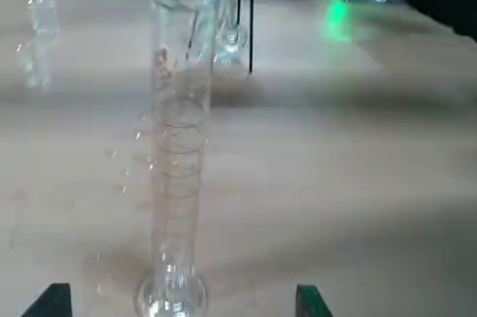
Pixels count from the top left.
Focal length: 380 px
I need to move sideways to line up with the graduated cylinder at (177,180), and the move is 1.4 cm to the left.
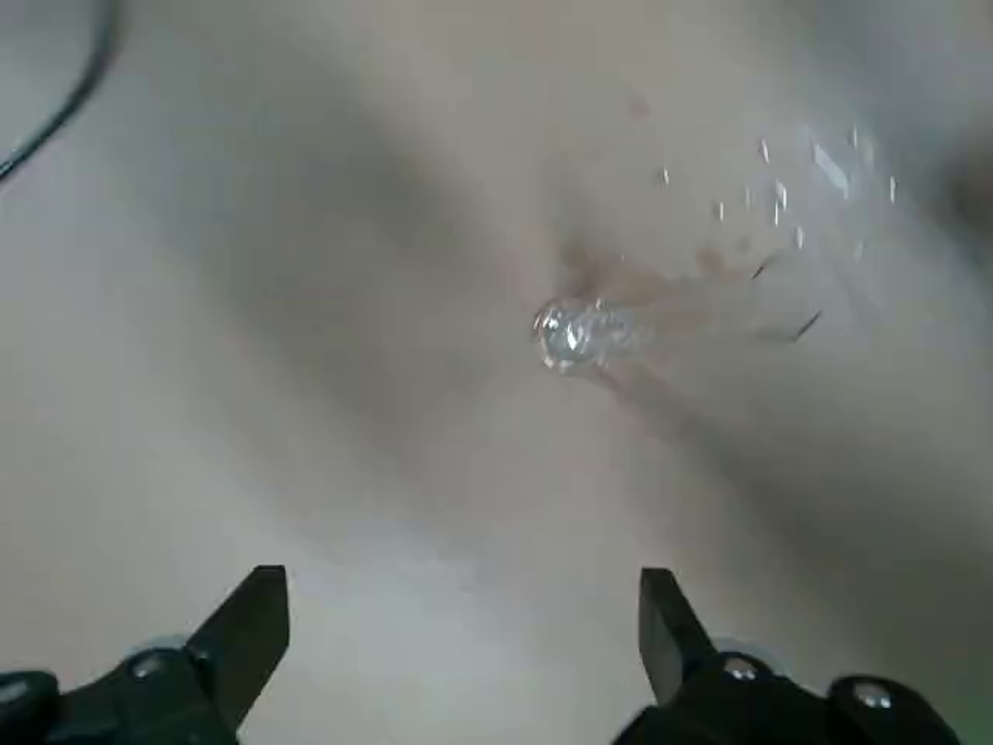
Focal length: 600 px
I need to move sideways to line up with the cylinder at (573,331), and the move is 5.8 cm to the right.
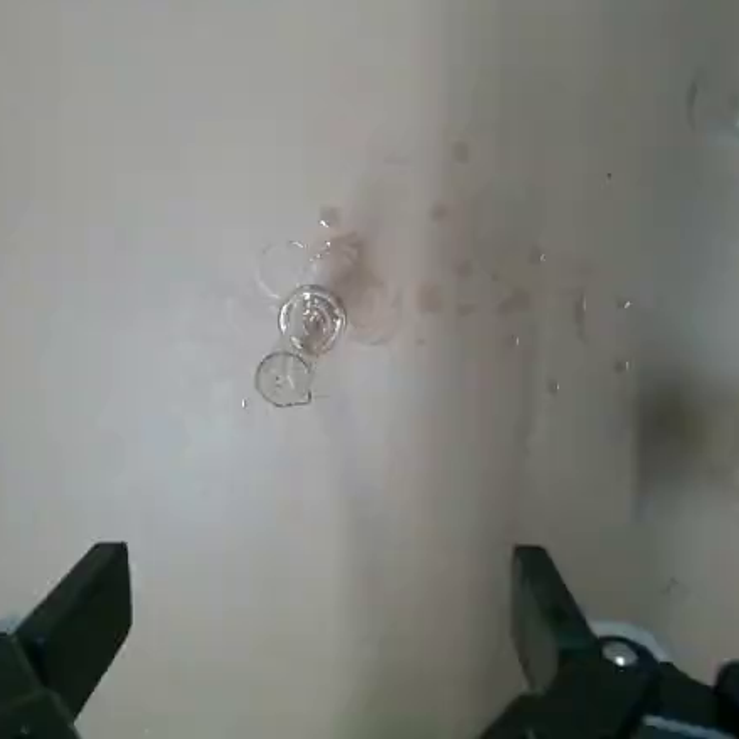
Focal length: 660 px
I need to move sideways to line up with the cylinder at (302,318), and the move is 5.1 cm to the left.
